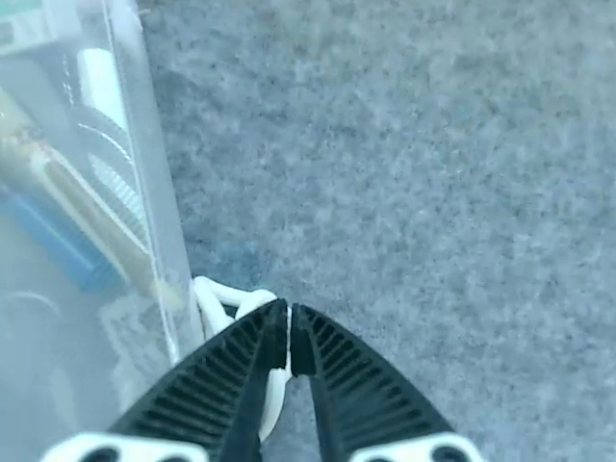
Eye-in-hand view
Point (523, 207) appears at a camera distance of 15.6 centimetres.
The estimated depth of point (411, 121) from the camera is 16.4 centimetres.
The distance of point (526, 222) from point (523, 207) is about 0.6 centimetres.
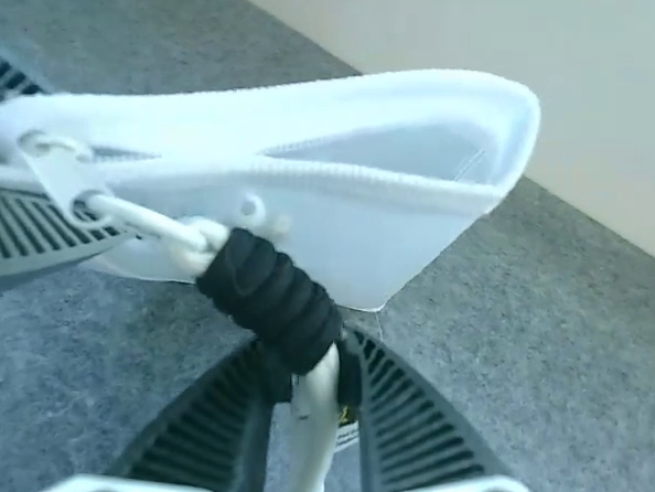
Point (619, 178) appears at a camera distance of 43.6 centimetres.
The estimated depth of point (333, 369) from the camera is 11.7 centimetres.
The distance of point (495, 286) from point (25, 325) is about 29.0 centimetres.
